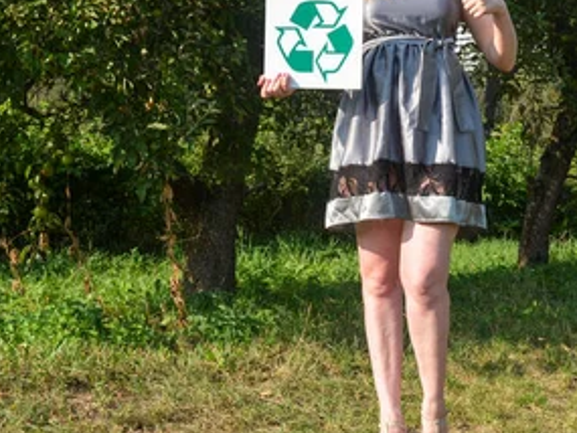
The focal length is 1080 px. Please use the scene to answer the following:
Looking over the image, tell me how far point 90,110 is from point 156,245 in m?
6.69

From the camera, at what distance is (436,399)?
391cm

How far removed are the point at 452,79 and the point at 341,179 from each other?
547 mm

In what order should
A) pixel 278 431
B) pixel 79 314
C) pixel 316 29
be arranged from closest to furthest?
pixel 316 29, pixel 278 431, pixel 79 314

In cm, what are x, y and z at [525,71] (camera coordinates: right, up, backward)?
(184, 112, -827)

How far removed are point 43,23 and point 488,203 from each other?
1138 cm

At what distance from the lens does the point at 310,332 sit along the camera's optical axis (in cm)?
633

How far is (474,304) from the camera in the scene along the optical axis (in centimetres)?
801

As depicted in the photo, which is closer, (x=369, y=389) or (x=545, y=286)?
(x=369, y=389)

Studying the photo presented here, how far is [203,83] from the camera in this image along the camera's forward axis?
221 inches

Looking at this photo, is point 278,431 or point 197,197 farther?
point 197,197

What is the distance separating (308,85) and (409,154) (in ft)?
1.44

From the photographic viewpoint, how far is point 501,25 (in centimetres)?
381

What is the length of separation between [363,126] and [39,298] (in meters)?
3.56

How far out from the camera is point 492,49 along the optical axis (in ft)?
12.7

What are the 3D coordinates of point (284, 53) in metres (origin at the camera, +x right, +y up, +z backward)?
(-0.01, 0.58, -3.84)

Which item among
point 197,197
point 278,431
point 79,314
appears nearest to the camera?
point 278,431

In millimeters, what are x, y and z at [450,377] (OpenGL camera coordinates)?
(847, -839, -5668)

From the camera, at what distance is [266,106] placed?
7256 mm

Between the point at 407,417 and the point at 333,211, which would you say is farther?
the point at 407,417

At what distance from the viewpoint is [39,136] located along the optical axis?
6.52 meters

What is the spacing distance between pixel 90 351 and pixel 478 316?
290cm

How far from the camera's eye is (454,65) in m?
3.91
